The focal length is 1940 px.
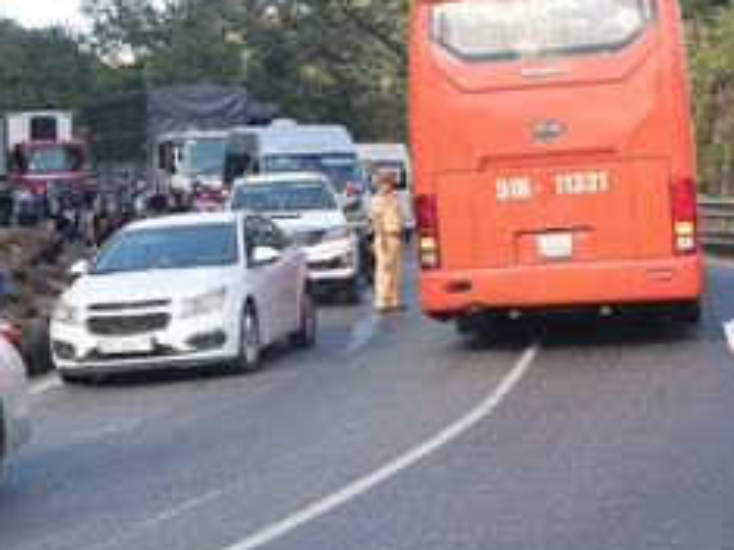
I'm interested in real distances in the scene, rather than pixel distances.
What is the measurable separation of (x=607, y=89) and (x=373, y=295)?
11.2 m

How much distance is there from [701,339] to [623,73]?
2887 millimetres

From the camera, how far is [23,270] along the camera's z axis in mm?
29244

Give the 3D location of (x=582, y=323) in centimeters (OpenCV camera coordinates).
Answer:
(236, 53, 2175)

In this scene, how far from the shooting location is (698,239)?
18.1m

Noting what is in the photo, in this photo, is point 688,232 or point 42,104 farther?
point 42,104

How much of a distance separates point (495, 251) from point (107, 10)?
62754 mm

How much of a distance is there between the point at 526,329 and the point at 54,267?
40.4 feet

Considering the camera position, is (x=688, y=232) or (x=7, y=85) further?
(x=7, y=85)

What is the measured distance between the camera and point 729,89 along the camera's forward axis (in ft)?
153

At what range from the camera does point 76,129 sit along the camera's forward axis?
65061 mm

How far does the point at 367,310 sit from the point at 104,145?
2599cm

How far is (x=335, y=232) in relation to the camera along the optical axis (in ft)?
86.4

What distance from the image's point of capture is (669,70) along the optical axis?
698 inches

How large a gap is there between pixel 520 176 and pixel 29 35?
2465 inches

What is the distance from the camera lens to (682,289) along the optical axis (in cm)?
1786

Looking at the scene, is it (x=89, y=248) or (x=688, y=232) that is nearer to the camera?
(x=688, y=232)

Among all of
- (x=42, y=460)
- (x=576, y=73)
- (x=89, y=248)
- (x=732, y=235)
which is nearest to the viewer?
(x=42, y=460)

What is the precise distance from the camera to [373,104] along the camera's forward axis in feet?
233

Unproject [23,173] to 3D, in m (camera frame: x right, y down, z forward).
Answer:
(-9.73, -2.87, 54.42)

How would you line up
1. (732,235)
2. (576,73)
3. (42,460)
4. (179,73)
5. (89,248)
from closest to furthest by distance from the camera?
(42,460) → (576,73) → (732,235) → (89,248) → (179,73)

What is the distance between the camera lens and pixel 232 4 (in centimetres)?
7059

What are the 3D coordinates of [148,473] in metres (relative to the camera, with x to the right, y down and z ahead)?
(-1.35, 1.22, 11.93)
